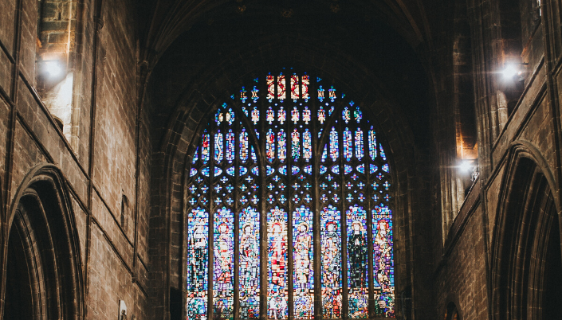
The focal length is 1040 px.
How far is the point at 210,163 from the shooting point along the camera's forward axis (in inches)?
1064

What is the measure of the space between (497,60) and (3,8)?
9.00 meters

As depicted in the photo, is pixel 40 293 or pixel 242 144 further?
pixel 242 144

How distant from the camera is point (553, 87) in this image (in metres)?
14.5

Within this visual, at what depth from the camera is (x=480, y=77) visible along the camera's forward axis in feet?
64.7

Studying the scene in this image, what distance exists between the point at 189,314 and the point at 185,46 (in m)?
6.97

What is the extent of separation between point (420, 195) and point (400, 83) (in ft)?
10.00

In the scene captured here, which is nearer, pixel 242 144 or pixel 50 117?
pixel 50 117

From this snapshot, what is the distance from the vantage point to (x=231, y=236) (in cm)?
2653

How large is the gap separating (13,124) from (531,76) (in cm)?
785

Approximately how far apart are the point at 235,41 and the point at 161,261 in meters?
6.16

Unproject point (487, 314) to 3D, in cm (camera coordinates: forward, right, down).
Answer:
(1853, 368, 276)

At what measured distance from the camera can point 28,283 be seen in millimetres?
16953

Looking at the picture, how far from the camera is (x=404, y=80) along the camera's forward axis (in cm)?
2684

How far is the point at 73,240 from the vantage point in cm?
1794

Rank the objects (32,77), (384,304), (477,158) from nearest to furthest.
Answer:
(32,77) < (477,158) < (384,304)

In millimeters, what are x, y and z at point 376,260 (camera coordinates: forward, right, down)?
(26250, 2414, 2545)

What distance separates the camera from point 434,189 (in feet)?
80.8

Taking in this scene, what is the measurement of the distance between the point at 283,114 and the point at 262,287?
186 inches

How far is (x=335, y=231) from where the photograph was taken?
1047 inches

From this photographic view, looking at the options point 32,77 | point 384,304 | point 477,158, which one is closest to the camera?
point 32,77

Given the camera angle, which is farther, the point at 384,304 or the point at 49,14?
the point at 384,304

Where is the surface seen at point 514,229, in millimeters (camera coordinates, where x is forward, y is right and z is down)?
(17609, 3954, 1181)
